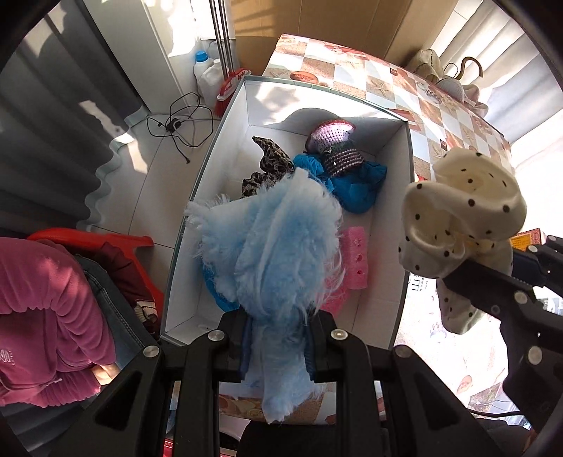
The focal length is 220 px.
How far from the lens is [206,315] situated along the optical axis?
0.247m

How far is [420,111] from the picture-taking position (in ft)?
1.045

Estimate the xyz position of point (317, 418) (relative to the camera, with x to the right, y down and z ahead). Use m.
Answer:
(0.057, 0.245, 0.219)

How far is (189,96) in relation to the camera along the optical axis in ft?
2.679

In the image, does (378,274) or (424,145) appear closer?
(378,274)

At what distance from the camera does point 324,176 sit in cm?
24.4

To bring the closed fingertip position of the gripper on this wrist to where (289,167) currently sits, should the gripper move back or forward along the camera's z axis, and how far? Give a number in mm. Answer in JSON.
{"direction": "forward", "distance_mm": 91}

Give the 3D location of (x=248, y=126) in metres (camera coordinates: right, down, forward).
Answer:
(-0.042, -0.169, 0.289)

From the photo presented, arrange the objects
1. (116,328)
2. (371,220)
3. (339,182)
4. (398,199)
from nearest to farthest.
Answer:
(398,199), (339,182), (371,220), (116,328)

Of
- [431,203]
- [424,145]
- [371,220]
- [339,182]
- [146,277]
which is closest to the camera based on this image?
[431,203]

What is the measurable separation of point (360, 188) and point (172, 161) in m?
0.893

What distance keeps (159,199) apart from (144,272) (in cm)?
41.5

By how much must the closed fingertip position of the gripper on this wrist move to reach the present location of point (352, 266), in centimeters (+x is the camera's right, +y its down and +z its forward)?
(8.3, -0.6, 9.4)

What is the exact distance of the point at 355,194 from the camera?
251 mm

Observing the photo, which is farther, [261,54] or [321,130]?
[261,54]

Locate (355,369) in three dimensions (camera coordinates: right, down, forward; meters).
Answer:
(0.026, 0.043, 0.059)

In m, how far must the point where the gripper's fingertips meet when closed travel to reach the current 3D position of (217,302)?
0.103

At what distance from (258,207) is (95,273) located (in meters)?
0.536

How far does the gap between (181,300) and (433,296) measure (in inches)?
13.53

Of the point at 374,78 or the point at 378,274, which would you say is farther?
the point at 374,78

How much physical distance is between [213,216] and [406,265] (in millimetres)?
87

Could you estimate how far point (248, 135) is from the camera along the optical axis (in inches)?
11.30

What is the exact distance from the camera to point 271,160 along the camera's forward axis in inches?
8.62

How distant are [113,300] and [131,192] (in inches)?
26.27

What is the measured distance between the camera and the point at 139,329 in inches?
15.64

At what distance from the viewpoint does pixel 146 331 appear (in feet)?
1.367

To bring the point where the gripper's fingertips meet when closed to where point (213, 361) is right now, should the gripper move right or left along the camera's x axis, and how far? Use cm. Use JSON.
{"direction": "left", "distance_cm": 2.2}
